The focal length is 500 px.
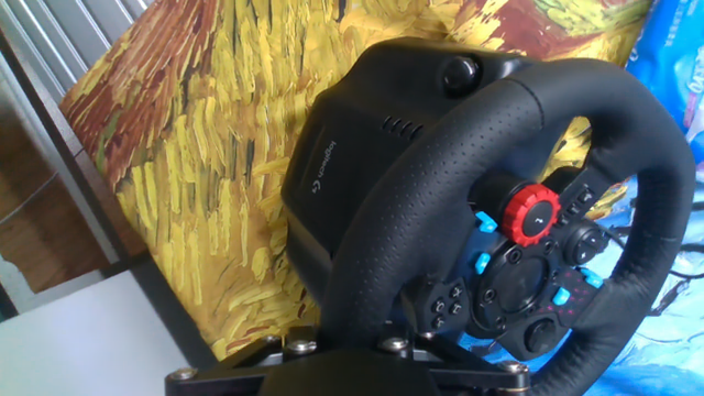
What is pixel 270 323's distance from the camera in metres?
0.549

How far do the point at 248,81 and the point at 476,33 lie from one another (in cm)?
23.2

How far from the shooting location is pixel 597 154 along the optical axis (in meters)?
0.289

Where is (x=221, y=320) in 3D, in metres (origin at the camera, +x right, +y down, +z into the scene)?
(-0.151, 0.144, 0.563)

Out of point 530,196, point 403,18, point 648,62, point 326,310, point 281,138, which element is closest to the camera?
point 326,310

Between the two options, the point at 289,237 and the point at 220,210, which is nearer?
the point at 289,237

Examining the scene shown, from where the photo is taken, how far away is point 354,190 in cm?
37.6

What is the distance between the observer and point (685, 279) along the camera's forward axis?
0.441 m

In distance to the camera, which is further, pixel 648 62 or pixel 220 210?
pixel 220 210

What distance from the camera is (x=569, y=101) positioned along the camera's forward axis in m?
0.236

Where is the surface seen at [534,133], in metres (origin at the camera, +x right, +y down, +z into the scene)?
(0.083, -0.028, 0.232)

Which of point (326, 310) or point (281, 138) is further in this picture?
point (281, 138)

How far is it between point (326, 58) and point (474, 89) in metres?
0.197

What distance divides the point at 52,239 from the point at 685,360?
5.532 ft

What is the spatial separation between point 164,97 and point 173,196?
0.108 metres

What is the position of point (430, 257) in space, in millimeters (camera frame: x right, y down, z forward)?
(37, 32, 244)

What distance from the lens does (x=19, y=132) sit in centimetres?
152.8

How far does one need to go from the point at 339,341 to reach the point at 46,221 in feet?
5.398

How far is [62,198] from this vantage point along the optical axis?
60.41 inches

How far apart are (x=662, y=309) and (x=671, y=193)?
17.2cm

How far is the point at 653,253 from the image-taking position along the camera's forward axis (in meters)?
0.357

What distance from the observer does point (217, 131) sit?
528mm

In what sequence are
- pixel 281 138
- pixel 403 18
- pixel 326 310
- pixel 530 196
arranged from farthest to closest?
pixel 281 138
pixel 403 18
pixel 530 196
pixel 326 310
